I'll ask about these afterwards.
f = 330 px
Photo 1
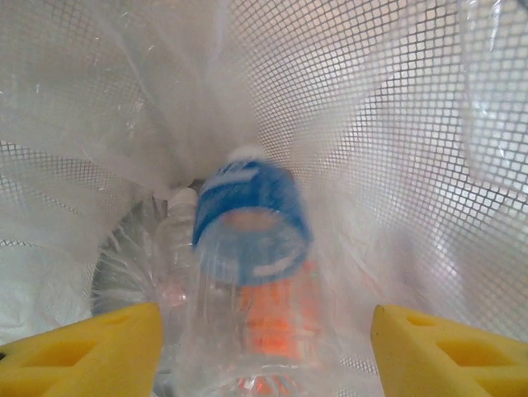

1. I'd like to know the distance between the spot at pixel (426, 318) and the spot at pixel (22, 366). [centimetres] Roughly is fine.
9
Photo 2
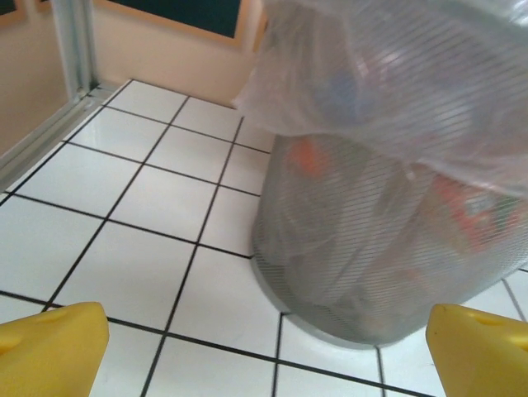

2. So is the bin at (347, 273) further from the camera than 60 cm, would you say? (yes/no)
No.
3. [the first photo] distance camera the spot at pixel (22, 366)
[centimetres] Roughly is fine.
6
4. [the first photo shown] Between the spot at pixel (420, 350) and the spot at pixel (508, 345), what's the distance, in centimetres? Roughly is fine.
2
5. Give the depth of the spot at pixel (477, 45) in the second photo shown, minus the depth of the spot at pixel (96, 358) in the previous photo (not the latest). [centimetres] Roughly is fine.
6
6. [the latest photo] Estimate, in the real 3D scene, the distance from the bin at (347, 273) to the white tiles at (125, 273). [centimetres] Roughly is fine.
20
